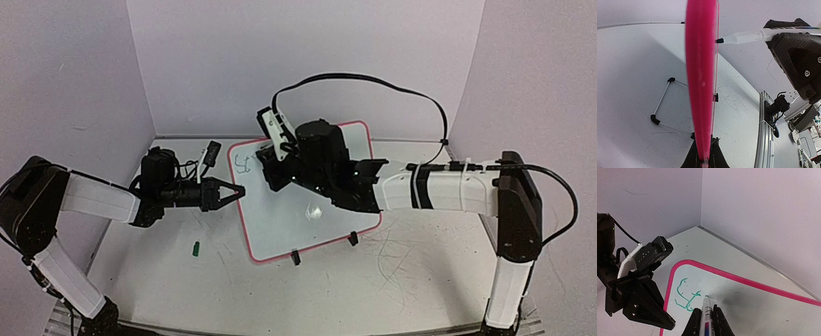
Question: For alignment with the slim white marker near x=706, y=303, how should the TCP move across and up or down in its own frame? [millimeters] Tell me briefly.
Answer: Move 3 millimetres to the left and 1 millimetre up.

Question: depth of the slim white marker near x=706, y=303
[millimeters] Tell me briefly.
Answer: About 102 millimetres from the camera.

